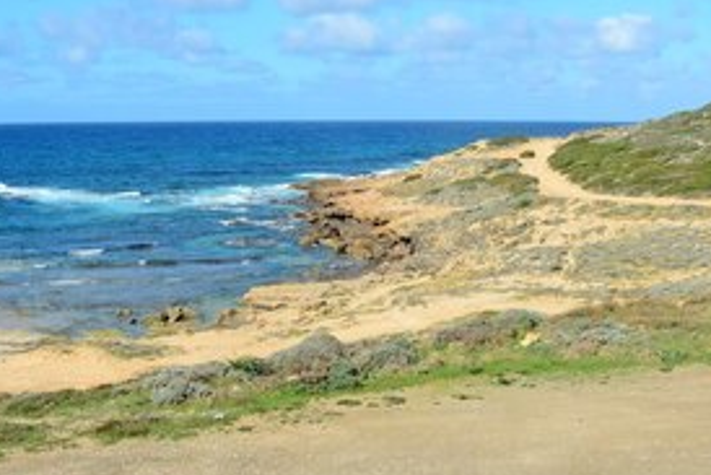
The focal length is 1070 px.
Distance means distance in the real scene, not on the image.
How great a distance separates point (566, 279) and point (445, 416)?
21660 mm

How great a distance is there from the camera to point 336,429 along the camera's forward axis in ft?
73.5

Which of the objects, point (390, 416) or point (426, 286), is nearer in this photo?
point (390, 416)

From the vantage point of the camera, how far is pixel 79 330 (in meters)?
45.8

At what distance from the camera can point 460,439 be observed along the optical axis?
69.2ft

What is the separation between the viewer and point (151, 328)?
149ft

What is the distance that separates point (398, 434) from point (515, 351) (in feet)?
24.8

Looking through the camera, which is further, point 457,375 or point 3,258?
point 3,258

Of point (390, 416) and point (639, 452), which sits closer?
point (639, 452)

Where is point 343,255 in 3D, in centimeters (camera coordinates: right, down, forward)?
(-68, 118, 6671)

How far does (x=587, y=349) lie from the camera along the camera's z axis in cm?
2752

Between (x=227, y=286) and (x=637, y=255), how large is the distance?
2171 cm

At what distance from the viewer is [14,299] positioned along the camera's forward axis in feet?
178

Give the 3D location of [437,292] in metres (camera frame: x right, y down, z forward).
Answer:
(3.40, 2.28, 44.01)

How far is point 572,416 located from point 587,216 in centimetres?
3850

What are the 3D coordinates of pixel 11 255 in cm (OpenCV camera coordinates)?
(-2205, 128, 7057)

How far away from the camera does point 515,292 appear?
41410 mm

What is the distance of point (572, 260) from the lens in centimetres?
4732

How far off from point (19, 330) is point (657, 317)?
27.8m

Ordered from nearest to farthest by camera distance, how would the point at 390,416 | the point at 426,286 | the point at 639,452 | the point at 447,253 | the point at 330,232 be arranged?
the point at 639,452
the point at 390,416
the point at 426,286
the point at 447,253
the point at 330,232

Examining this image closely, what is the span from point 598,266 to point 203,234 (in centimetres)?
4055

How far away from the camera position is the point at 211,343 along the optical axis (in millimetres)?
39567

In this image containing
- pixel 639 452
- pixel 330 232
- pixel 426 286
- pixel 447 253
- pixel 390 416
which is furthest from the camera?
pixel 330 232
